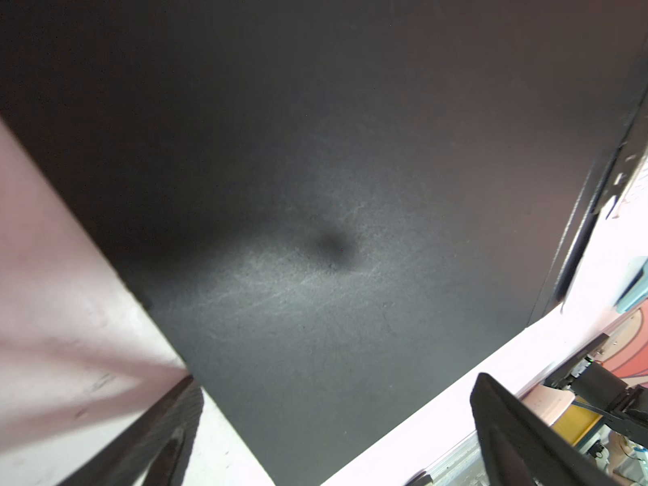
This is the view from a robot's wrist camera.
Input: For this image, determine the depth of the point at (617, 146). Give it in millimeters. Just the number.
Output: 162
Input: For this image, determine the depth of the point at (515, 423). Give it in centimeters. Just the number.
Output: 7.2
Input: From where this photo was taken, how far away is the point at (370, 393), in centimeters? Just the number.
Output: 16.1
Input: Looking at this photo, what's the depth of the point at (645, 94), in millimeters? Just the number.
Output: 150
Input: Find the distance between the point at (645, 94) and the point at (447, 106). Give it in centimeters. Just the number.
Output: 15.9
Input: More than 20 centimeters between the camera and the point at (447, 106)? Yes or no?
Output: no
